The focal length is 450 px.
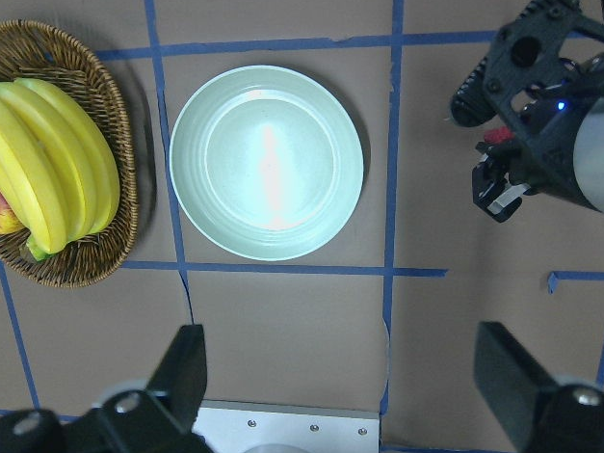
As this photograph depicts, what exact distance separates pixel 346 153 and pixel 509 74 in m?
0.216

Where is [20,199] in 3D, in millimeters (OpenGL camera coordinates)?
(-248, 24, -398)

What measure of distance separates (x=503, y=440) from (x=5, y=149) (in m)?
0.621

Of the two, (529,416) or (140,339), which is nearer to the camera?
(529,416)

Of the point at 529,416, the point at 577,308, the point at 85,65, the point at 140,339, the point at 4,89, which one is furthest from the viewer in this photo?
the point at 140,339

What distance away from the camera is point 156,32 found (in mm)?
447

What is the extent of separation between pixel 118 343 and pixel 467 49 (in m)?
0.530

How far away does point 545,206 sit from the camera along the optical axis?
450mm

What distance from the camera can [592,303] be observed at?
0.476m

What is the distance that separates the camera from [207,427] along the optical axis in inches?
23.56

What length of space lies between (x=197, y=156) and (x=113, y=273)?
193mm

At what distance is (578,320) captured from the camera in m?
0.485

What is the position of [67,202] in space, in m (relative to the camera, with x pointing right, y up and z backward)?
(-0.221, 0.022, -0.428)

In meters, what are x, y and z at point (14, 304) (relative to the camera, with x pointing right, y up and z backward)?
(-0.372, -0.101, -0.586)

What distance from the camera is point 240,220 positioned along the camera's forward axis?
0.491 metres

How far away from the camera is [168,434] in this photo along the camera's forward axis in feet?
0.277

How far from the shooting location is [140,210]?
51.5 centimetres

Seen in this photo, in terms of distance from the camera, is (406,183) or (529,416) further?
(406,183)

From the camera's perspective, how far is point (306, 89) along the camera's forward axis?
1.399 feet

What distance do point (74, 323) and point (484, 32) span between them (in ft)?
1.891

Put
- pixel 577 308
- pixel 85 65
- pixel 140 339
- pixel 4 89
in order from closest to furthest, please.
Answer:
pixel 4 89
pixel 85 65
pixel 577 308
pixel 140 339

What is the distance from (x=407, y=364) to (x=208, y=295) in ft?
0.824

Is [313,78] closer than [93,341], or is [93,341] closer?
[313,78]
